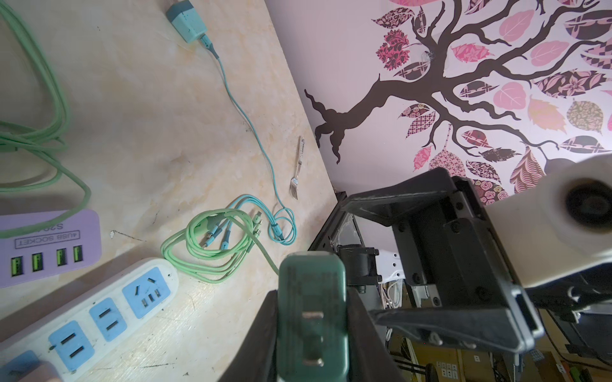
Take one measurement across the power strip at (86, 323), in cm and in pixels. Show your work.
True size ≈ 5.3 cm
Opposite edges: (73, 300), (105, 355)
Apparent size = √((105 − 73)² + (355 − 300)²) = 64 px
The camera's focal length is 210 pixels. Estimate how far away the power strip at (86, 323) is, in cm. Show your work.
Depth = focal length × true size / apparent size = 210 × 5.3 / 64 = 17.4 cm
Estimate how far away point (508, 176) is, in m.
0.56
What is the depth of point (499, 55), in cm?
48.5
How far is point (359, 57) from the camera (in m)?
0.60
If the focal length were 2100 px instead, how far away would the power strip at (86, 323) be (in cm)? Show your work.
Depth = focal length × true size / apparent size = 2100 × 5.3 / 64 = 173.9 cm
